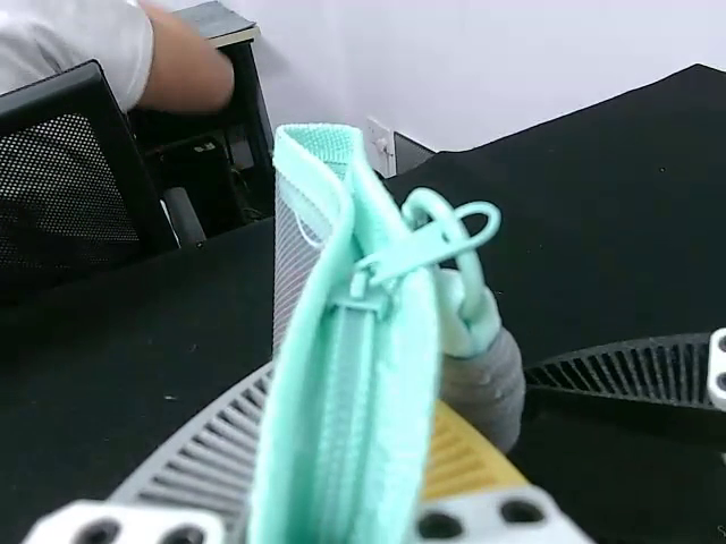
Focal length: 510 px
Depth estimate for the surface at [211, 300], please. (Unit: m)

0.404 m.

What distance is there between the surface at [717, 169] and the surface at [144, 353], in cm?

49.7 cm.

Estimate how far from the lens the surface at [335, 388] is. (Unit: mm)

83 mm.

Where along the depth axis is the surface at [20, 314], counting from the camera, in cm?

42.8 cm.

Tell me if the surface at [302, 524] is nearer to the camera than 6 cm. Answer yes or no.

No.

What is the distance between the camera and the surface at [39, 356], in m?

0.384 m.

